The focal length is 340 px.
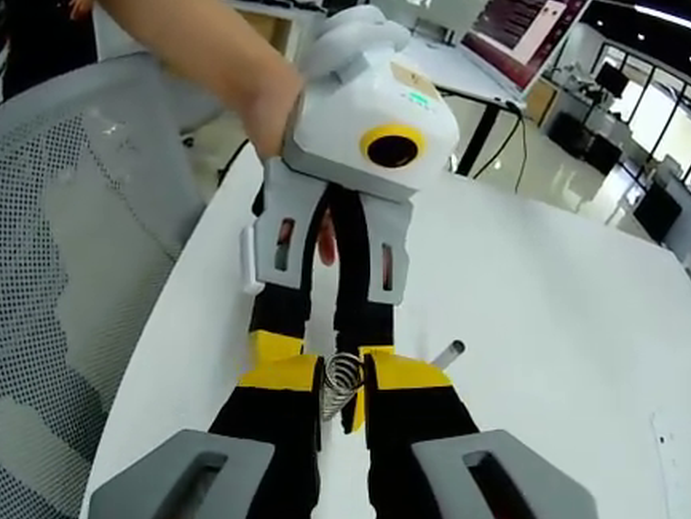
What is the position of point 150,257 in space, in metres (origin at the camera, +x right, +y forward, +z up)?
(-0.174, 0.269, -0.004)

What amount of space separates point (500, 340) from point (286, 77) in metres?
0.307

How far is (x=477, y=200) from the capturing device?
507 millimetres

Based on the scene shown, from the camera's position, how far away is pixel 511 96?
1.554 feet

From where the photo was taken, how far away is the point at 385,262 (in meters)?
0.179

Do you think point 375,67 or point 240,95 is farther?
point 240,95

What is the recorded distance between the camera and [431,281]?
351mm

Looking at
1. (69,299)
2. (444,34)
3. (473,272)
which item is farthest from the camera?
(444,34)

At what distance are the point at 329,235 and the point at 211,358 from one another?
0.126 metres

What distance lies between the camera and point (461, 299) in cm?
34.4

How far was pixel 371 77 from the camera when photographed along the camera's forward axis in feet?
0.399

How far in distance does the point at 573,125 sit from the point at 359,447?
5.188 metres

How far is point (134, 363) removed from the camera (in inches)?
7.99

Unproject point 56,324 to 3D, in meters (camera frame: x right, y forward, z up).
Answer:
(-0.204, 0.175, -0.057)

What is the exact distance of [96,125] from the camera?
0.192 meters

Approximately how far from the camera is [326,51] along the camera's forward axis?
0.421ft

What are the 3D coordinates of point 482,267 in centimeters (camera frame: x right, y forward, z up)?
(16.7, 39.0, -1.3)

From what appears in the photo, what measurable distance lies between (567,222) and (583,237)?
0.146 ft

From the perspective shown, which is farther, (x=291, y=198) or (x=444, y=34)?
(x=444, y=34)

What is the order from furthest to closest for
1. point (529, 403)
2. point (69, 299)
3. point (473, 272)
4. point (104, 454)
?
point (473, 272)
point (529, 403)
point (69, 299)
point (104, 454)

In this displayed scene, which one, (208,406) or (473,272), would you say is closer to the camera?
(208,406)

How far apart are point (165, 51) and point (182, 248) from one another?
0.187 metres

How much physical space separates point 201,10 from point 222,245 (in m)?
0.207
